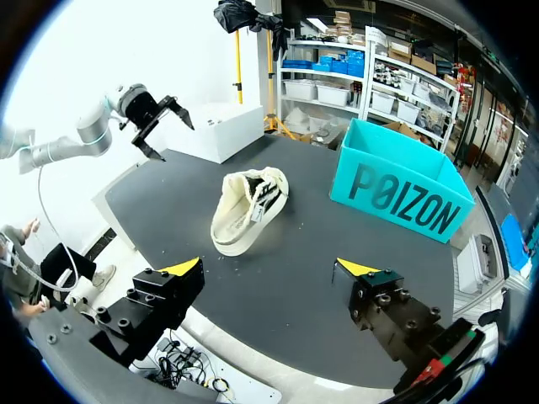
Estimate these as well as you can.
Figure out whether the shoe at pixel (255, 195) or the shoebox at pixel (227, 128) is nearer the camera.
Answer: shoe
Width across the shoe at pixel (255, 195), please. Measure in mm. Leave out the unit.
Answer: 124
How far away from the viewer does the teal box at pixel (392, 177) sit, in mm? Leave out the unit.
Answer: 319
